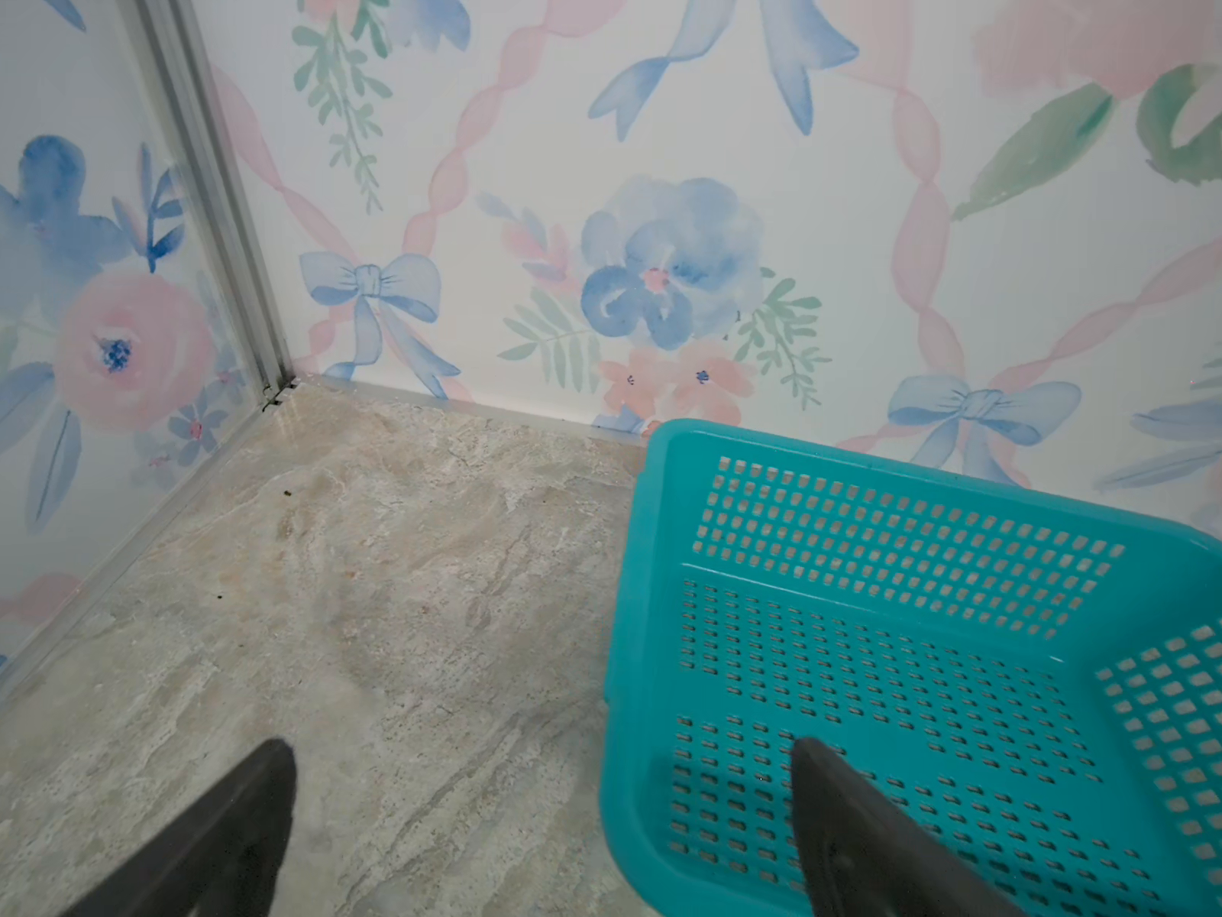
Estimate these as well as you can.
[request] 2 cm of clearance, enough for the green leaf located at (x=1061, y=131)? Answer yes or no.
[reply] No
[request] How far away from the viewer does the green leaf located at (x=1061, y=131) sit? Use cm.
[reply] 33.7
